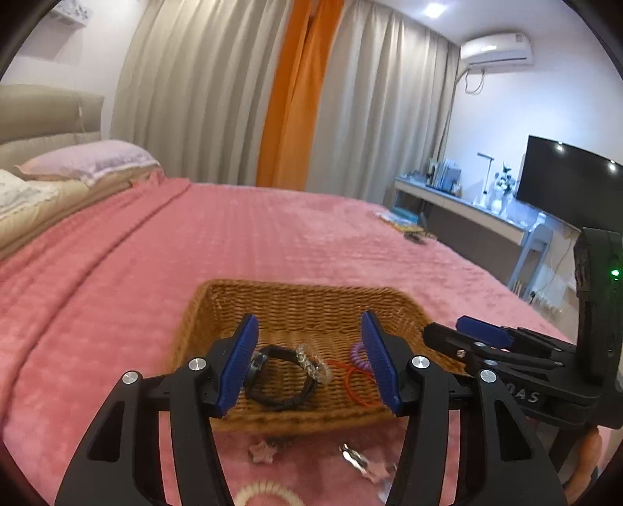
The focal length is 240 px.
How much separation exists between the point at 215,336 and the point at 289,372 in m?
0.099

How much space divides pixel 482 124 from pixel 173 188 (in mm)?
2446

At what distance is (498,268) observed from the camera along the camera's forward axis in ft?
4.334

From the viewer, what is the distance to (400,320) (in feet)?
1.025

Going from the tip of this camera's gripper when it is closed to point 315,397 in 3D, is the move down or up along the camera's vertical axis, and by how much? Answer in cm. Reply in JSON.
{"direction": "down", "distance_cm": 10.4}

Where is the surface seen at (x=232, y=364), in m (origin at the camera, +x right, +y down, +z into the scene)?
(-0.029, 0.040, 0.080)

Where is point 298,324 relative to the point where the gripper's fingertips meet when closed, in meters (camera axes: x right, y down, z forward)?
(-0.017, 0.052, 0.172)

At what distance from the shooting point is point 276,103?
1590mm

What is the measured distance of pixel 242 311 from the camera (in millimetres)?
290

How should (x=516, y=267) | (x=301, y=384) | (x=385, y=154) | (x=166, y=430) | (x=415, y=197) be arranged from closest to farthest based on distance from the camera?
(x=166, y=430) < (x=301, y=384) < (x=516, y=267) < (x=385, y=154) < (x=415, y=197)

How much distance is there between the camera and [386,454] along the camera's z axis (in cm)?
16.0

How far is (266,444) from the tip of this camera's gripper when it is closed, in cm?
13.8

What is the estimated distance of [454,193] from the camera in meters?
1.874

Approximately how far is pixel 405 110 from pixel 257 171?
150.1 cm

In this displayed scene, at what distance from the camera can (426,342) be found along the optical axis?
5.96 inches

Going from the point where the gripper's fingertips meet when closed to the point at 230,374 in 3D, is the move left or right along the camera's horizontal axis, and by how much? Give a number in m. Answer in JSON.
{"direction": "left", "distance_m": 0.029}

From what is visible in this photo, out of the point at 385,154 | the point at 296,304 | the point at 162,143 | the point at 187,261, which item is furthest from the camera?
the point at 385,154

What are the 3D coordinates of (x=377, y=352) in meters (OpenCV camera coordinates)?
(0.028, 0.039, 0.091)

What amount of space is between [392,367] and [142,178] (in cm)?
121.4

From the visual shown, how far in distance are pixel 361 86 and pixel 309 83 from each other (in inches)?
18.82

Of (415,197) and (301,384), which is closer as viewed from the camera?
(301,384)

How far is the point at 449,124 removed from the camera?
190.8cm

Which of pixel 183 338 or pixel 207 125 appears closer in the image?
pixel 183 338

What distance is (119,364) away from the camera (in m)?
0.182

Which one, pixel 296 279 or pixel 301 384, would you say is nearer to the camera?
pixel 301 384

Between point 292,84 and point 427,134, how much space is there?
4.625 ft

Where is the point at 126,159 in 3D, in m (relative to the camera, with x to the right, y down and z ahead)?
(-0.804, -0.429, 0.747)
